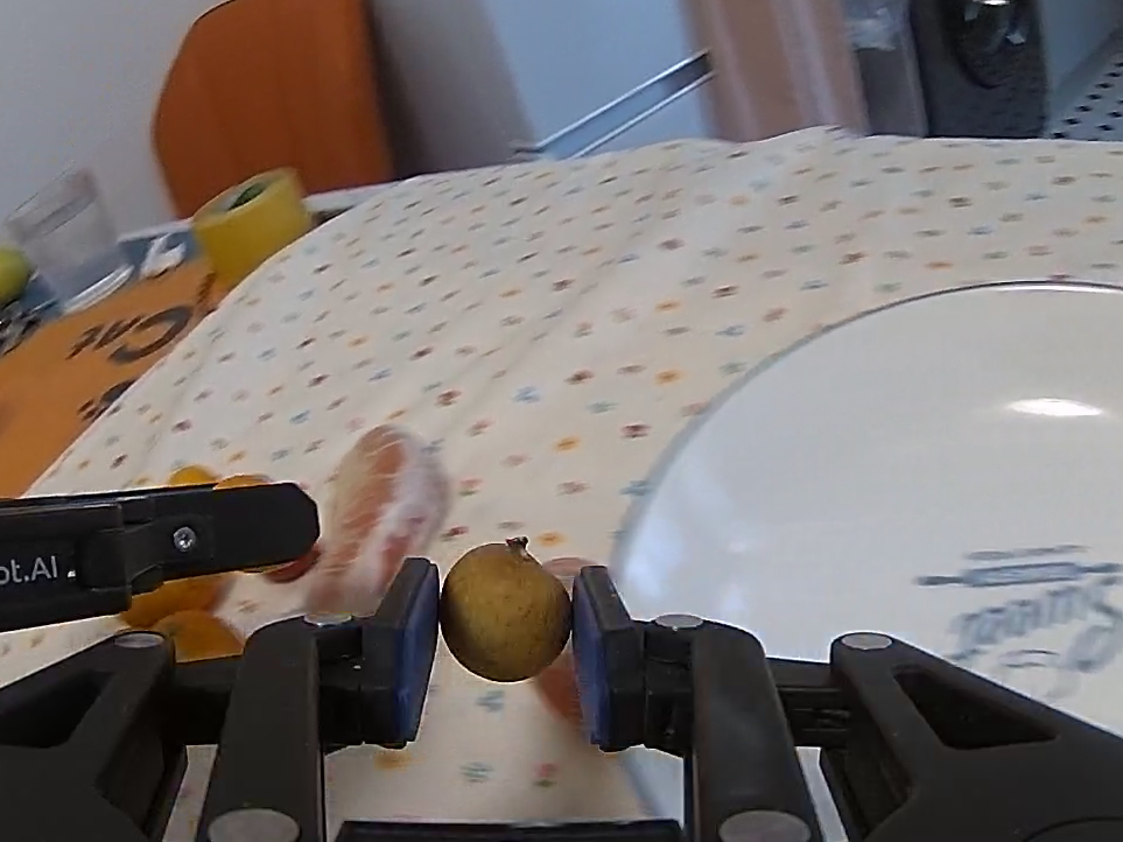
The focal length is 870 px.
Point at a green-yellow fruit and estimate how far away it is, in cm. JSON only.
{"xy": [502, 605], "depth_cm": 12.4}
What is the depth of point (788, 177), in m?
0.426
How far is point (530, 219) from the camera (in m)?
0.485
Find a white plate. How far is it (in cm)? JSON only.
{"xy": [1104, 500], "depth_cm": 19.6}
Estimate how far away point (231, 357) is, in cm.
43.7
